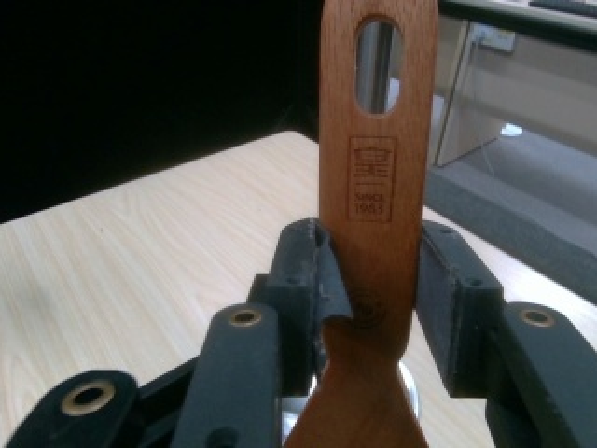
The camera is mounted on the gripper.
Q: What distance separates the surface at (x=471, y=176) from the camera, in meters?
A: about 1.823 meters
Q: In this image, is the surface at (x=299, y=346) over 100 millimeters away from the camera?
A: no
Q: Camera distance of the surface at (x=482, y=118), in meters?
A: about 1.865 meters
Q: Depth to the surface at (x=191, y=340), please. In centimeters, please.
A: about 42.8 centimeters
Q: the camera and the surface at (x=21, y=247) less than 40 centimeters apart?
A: no
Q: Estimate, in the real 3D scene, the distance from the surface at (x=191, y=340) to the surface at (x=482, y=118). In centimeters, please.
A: about 185.0 centimeters
